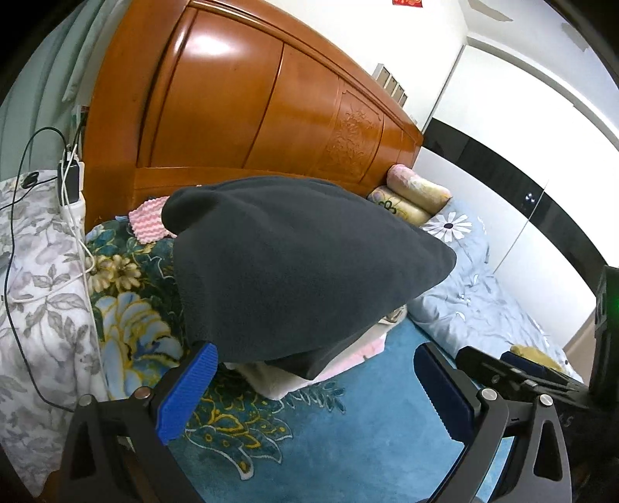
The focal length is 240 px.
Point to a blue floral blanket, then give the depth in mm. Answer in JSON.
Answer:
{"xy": [329, 445], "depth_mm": 242}

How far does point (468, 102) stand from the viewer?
4.063 ft

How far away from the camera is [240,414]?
235mm

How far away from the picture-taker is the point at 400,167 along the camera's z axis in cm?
119.0

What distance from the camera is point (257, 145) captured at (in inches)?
22.60

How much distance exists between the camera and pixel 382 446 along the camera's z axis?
0.852 ft

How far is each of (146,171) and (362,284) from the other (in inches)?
20.22

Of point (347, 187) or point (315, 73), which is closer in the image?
point (315, 73)

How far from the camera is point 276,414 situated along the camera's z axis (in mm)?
255

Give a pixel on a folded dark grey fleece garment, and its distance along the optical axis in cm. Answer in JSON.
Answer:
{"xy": [302, 267], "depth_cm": 14.4}

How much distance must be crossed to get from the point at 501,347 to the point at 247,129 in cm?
97.3

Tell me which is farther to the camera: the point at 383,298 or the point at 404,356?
the point at 404,356

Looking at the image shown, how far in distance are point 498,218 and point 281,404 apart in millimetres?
1870

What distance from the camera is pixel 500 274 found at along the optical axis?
1400 millimetres

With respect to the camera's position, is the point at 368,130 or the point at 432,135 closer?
the point at 368,130

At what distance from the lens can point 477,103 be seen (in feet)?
3.91

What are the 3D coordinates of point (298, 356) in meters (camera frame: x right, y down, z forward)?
(-0.012, 0.069, 0.181)

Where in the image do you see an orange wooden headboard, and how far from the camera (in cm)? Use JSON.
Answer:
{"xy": [248, 101], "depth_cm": 45.8}

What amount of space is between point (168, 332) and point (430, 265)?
0.36 m

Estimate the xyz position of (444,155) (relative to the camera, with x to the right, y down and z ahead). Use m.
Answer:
(1.046, -0.906, 1.507)
